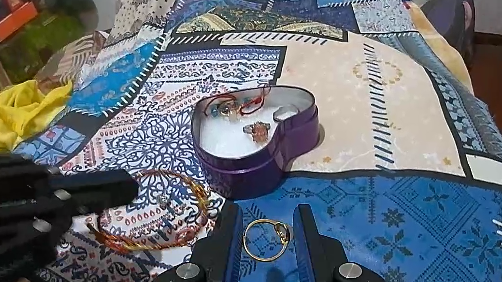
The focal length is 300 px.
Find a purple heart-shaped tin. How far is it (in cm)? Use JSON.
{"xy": [258, 169], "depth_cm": 18.5}
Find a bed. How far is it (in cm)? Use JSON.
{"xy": [394, 92], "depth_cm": 26.0}
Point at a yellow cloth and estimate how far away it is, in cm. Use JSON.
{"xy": [17, 111], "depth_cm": 53.2}
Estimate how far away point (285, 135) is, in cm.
20.7
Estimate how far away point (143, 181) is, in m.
0.229
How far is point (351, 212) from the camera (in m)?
0.167
